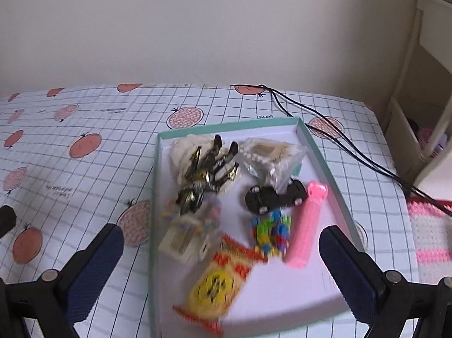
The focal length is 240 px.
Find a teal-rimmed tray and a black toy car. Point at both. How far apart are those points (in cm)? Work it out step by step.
Teal-rimmed tray: at (330, 219), depth ~ 26.7 cm
Black toy car: at (274, 194), depth ~ 26.6 cm
Gap in the image plane ~ 8.3 cm
Depth gap = 26.7 - 26.6 = 0.1 cm
Total distance = sqrt(gap in the image plane**2 + depth gap**2) = sqrt(8.3**2 + 0.1**2) = 8.3 cm
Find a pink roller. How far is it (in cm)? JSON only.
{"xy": [306, 223], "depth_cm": 23.9}
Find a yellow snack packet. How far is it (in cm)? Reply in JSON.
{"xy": [219, 285], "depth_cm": 20.0}
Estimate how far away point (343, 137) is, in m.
0.37
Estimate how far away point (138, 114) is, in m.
0.44
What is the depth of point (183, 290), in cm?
22.1
